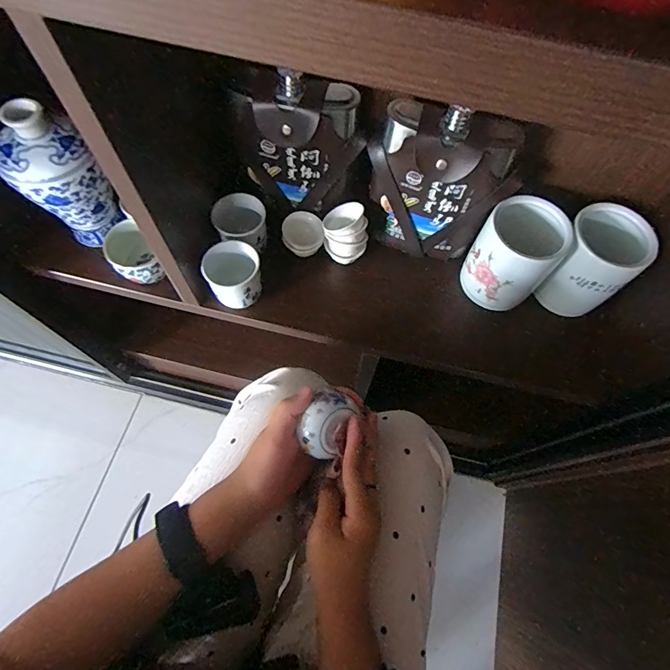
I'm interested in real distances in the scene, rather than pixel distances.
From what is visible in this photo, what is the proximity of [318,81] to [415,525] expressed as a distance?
0.457 meters

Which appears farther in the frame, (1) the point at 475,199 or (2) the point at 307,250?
(2) the point at 307,250

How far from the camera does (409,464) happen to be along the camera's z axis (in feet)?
1.284

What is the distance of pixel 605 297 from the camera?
19.62 inches

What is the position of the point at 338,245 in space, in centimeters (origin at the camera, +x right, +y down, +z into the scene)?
(0.4, -11.7, 53.3)

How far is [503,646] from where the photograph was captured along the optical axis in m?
0.681

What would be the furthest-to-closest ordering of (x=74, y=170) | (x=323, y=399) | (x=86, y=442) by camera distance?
(x=86, y=442) > (x=74, y=170) > (x=323, y=399)

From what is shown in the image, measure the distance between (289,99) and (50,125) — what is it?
0.836 feet

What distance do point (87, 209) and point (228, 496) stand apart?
1.295 feet

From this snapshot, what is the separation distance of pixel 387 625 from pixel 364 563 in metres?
0.060

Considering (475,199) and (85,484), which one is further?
(85,484)

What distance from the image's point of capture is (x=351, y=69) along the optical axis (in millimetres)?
217

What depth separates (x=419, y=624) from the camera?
358 mm

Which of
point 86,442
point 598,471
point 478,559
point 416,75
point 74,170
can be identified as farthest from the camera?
point 86,442

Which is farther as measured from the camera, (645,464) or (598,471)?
(598,471)

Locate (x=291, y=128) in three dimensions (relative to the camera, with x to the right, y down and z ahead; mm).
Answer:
(-47, -224, 450)

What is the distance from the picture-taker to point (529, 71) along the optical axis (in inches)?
7.74

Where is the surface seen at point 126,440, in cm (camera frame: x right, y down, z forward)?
(-43.4, 21.9, 84.9)

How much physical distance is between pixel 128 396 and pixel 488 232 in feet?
2.604

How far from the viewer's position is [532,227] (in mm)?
485

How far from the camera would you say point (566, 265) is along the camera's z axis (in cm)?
48.8

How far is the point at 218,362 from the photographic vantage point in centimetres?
87.5

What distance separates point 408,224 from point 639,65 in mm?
352
